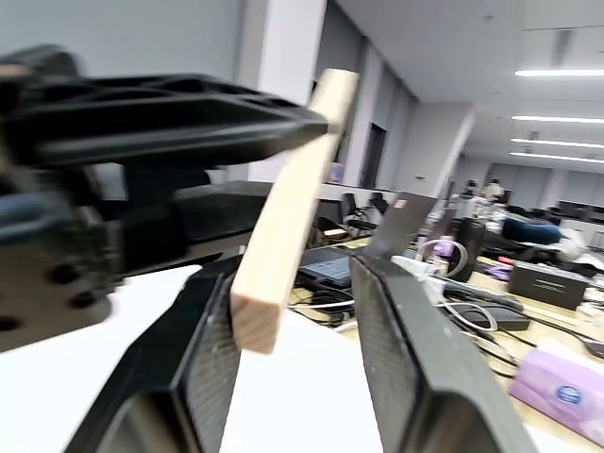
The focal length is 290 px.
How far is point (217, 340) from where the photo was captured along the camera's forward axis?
0.213 feet

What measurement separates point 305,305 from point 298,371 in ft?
0.66

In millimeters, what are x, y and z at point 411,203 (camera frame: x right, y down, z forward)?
(248, -90, 645)

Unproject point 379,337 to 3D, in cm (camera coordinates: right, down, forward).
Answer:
(1.9, 2.3, 7.1)

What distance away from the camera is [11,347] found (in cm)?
6.5

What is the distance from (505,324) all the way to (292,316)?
47.5 centimetres

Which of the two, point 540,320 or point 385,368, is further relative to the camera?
point 540,320

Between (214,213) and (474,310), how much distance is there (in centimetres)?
69.7

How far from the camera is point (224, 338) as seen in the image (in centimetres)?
6.8

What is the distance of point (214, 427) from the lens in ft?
0.21

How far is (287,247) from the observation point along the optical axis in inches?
2.82

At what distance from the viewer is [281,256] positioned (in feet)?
0.23

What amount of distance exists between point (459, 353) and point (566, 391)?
0.48m

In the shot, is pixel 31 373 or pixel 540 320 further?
pixel 540 320

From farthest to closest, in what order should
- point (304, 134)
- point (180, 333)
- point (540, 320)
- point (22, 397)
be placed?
point (540, 320)
point (22, 397)
point (304, 134)
point (180, 333)

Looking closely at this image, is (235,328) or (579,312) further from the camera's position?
(579,312)

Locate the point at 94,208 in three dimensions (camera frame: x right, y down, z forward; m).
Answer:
(-0.061, -0.010, 0.084)

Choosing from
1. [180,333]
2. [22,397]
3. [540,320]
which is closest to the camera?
[180,333]

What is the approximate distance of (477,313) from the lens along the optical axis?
625 mm

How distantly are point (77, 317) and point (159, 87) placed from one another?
6.0cm

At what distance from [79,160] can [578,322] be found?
107.7 cm

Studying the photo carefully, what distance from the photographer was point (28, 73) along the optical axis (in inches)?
2.90

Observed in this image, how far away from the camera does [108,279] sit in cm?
7.3
